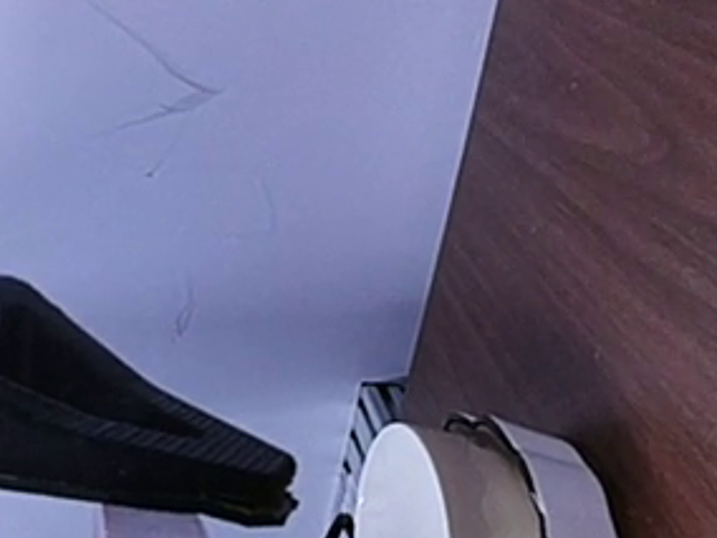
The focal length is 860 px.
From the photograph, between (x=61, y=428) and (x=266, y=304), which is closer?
(x=61, y=428)

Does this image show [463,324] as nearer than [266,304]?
Yes

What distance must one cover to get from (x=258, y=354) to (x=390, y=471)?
24.7 centimetres

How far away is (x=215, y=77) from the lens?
49.9 centimetres

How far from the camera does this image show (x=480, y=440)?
0.35m

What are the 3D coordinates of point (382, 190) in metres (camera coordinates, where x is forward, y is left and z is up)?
(0.554, -0.016, 0.051)

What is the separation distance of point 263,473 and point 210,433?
0.02 m

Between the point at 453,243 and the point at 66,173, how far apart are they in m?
0.24

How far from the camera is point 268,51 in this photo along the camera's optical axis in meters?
0.50

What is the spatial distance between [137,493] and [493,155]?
36.4 centimetres

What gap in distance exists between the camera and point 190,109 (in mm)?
506

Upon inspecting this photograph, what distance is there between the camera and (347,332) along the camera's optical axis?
1.981ft

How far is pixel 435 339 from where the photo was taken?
51.3 centimetres

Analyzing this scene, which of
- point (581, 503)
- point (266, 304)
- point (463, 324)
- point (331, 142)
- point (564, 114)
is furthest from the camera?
point (266, 304)

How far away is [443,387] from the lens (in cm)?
49.9

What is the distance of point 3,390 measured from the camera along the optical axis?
0.12 m

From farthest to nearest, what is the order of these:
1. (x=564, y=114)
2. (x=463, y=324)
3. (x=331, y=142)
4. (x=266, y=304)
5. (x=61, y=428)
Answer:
(x=266, y=304) > (x=331, y=142) > (x=463, y=324) > (x=564, y=114) > (x=61, y=428)

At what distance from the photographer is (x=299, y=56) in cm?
50.2

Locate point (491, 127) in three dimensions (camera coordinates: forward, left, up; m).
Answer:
(0.458, -0.072, 0.077)

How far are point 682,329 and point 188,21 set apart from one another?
32.9cm

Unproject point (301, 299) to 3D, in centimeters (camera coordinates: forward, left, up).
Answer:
(58.3, 3.9, -2.1)

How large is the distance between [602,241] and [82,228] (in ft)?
1.07

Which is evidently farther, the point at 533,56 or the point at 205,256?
the point at 205,256
